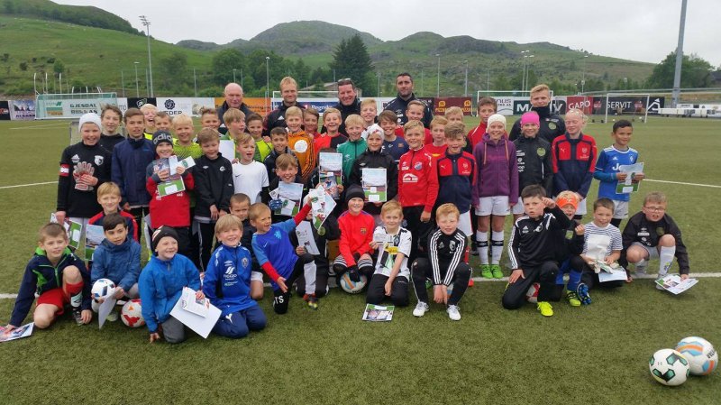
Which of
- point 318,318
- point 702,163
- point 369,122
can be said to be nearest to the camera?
point 318,318

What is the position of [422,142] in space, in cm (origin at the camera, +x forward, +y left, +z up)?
(533, -74, 72)

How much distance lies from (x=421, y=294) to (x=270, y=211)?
6.40ft

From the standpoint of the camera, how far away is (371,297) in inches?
185

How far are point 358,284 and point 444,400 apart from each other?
6.76 ft

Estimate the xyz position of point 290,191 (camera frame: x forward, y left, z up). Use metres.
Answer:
(5.38, 0.84, 0.13)

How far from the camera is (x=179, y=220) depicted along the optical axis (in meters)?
5.04

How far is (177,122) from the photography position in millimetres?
5305

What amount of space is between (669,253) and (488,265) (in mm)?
1997

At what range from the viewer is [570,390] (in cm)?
324

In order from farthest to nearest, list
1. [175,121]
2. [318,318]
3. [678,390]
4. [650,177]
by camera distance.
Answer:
[650,177] > [175,121] > [318,318] > [678,390]

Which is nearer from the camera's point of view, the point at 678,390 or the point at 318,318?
the point at 678,390

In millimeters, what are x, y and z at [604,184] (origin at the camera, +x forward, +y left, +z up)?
(6039, -3309, 245)

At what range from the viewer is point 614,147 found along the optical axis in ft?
20.1

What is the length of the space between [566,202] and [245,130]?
4.24 meters

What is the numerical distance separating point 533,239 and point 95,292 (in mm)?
4388

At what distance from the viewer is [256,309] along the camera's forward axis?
427cm

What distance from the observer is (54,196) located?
32.2ft

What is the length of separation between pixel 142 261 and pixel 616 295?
586 centimetres

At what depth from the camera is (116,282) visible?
4363 millimetres

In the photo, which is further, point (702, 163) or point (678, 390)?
point (702, 163)

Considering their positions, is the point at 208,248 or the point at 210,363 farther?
the point at 208,248

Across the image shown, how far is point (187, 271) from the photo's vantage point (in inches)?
164
